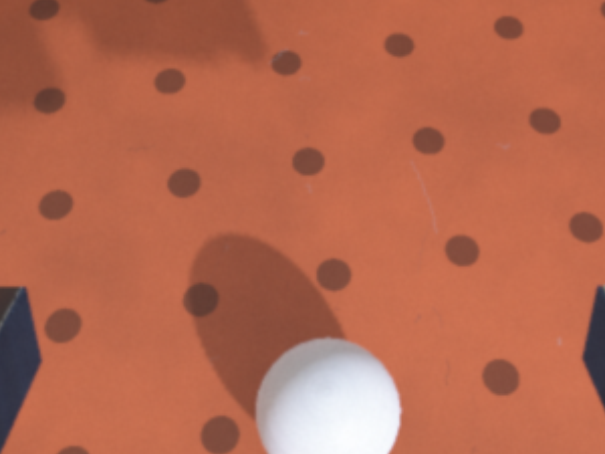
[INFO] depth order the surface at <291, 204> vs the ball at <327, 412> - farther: the surface at <291, 204>
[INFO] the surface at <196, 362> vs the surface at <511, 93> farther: the surface at <511, 93>
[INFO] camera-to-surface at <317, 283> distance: 11 in
